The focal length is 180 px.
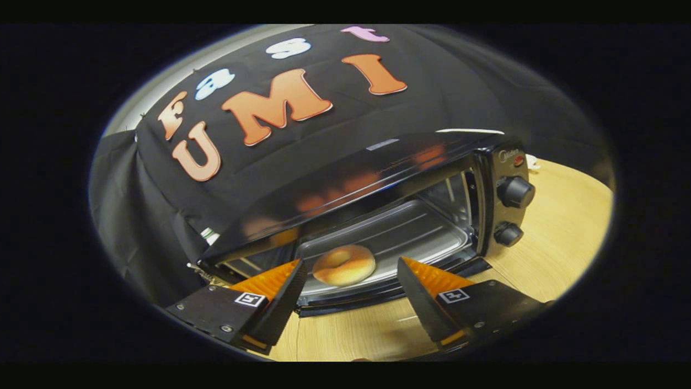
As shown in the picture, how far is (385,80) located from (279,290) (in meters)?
0.731

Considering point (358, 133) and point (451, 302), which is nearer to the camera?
point (451, 302)

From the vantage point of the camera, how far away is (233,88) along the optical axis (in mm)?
482

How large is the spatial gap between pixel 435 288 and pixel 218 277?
0.227 m

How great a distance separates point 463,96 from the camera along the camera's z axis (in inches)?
21.20

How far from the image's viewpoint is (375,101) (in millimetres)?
569

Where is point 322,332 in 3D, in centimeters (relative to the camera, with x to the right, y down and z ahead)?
(-3.6, 23.0, 18.4)

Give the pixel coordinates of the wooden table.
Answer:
(561,243)

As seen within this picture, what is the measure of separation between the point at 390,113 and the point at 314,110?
0.905 feet

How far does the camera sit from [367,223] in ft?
0.951

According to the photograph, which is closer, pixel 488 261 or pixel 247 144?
pixel 488 261

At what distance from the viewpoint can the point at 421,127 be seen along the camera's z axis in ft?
2.026

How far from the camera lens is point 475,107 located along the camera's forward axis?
1.826ft

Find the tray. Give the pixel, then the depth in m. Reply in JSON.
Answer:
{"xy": [412, 232], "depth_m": 0.219}

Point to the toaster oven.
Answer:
(379, 182)

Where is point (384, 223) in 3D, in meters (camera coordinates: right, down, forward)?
(0.060, 0.050, 0.267)

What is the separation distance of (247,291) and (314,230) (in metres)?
0.072

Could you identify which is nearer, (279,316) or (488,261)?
(279,316)

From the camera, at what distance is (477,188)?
4.96 inches

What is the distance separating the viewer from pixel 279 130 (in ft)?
1.968
